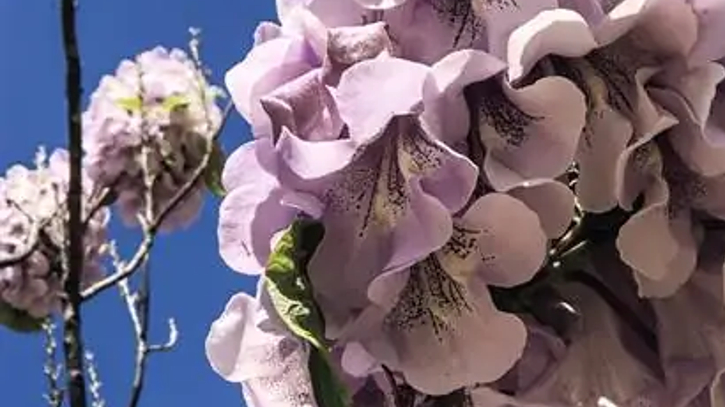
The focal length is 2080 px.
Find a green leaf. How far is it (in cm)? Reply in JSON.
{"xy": [308, 321], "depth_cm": 59.7}
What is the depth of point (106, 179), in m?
1.868
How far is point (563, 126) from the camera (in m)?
0.593
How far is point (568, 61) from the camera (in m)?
0.618
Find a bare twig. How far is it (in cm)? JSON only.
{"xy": [158, 222], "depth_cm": 139.0}
